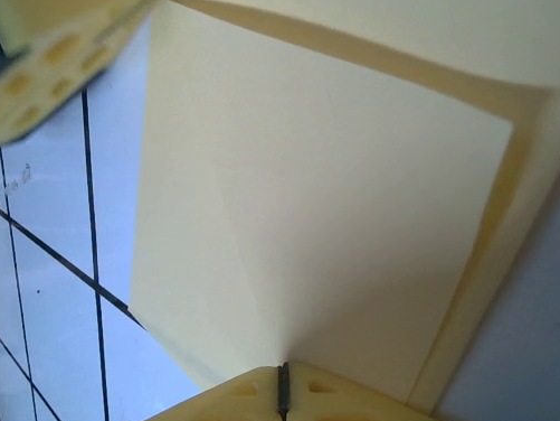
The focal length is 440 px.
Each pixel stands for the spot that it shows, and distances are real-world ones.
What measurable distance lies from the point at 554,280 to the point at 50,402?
25.3 centimetres

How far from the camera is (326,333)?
8.6cm

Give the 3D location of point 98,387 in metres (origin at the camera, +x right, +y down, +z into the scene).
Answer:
(-0.074, 0.072, 0.176)

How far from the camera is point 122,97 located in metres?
0.12

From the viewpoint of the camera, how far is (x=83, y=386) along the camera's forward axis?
190mm

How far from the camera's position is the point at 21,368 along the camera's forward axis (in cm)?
26.4

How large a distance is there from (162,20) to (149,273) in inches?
2.73

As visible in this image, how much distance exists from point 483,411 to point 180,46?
95 mm

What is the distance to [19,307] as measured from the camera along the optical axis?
0.24 metres

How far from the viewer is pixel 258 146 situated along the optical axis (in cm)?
9.0

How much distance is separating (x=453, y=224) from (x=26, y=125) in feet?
0.36

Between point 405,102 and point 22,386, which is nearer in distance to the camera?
point 405,102

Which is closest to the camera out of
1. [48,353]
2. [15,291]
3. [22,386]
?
[48,353]

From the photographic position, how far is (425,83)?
0.212 ft

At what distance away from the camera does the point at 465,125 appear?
6.2cm

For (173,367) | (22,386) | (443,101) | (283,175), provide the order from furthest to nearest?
1. (22,386)
2. (173,367)
3. (283,175)
4. (443,101)

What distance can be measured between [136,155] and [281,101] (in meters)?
0.06

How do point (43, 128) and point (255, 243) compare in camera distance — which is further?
point (43, 128)

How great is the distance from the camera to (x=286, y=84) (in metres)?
0.08

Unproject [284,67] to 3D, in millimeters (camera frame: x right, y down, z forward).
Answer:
(1, -26, 82)

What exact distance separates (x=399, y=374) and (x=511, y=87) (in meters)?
0.05

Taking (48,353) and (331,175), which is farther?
(48,353)

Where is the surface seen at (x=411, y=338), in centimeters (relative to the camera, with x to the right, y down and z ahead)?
(2.2, 2.1, 7.3)
